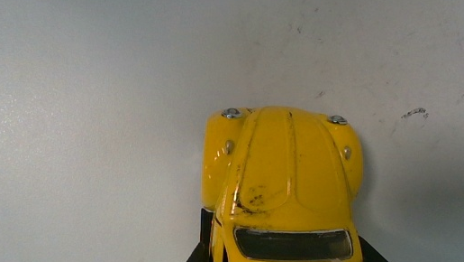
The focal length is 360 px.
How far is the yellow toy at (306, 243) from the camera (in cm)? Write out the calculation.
Actual size ≈ 3.5 cm
Endpoints: (210, 245), (359, 243)
Size in pixels = √((359 - 210)² + (245 - 243)²) = 149 px
Distance from the camera = focal length × actual size / size in pixels = 360 × 3.5 / 149 = 8.5 cm
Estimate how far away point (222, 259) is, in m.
0.08
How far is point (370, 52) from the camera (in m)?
0.12
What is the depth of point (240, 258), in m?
0.08
